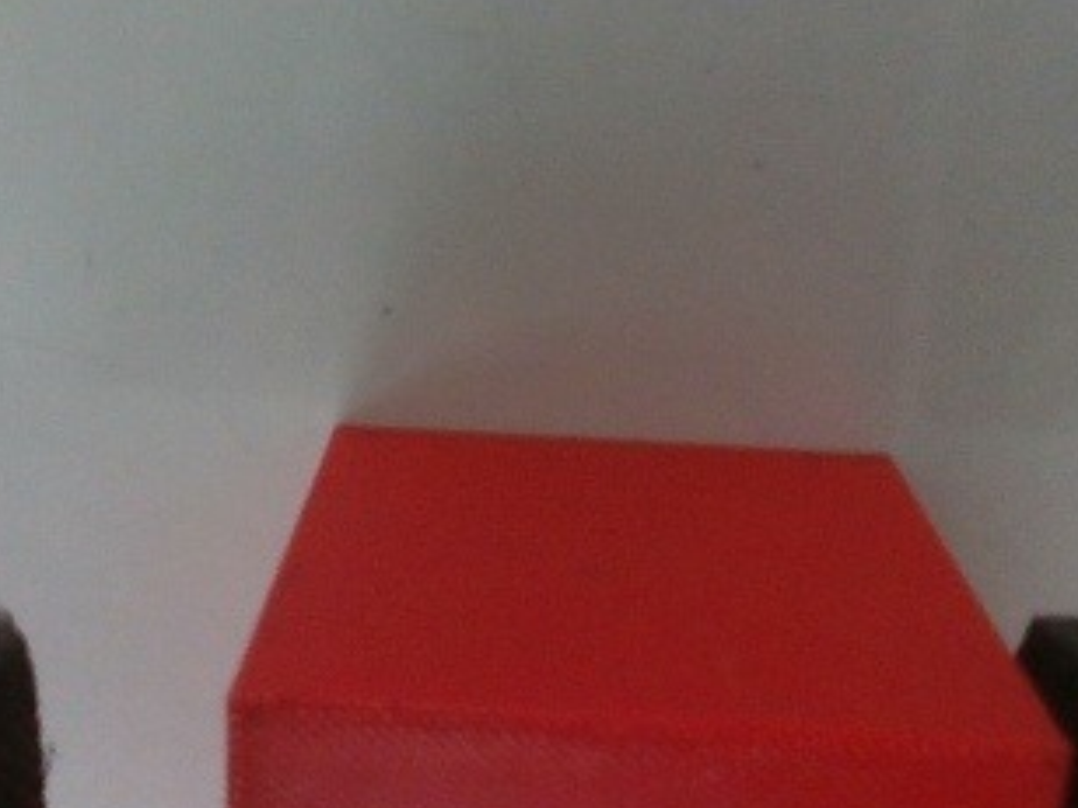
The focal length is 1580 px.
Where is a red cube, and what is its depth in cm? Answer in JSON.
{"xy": [638, 680], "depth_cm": 10.2}
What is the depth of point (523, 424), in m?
0.15
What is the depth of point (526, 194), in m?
0.14
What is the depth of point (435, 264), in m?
0.14
